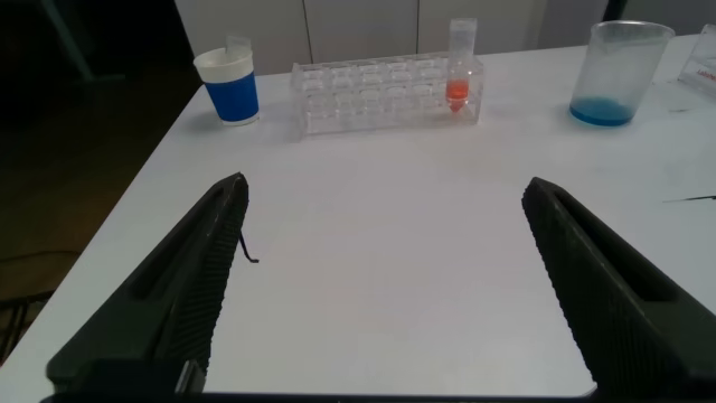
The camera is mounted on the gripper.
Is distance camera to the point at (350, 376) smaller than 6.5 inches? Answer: nope
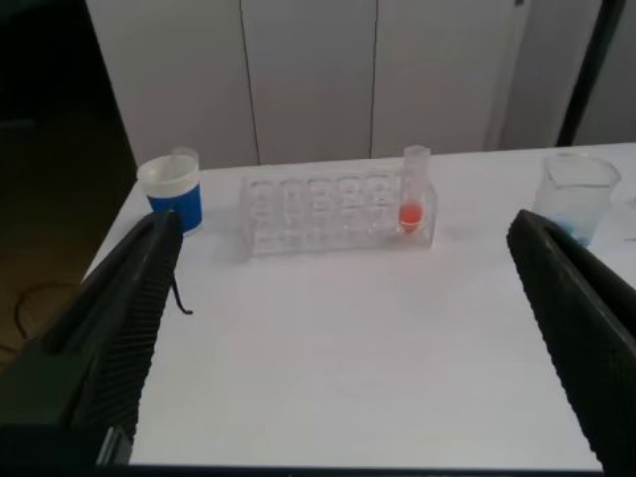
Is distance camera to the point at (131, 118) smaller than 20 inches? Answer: nope
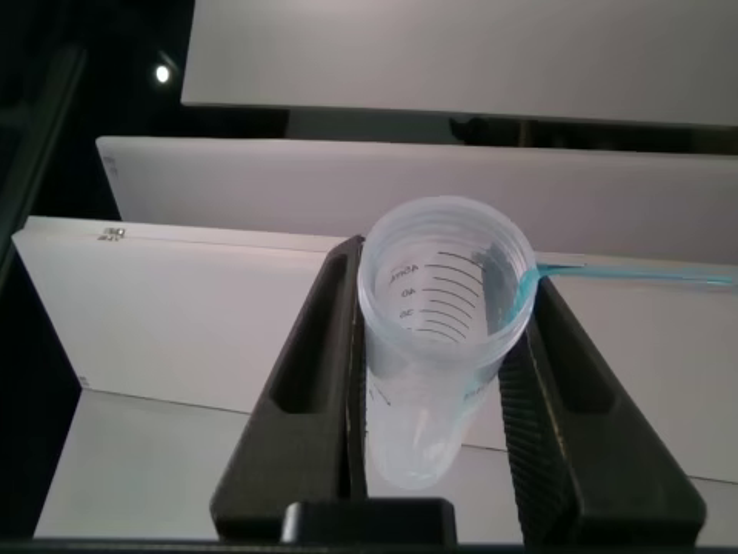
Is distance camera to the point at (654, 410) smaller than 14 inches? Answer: nope
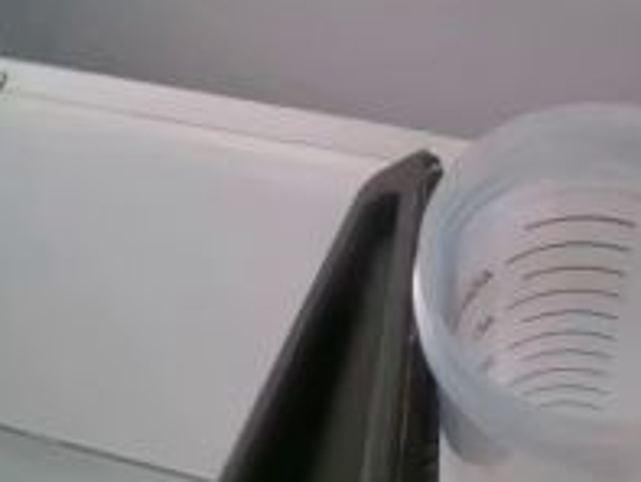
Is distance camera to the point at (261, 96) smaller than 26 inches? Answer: nope
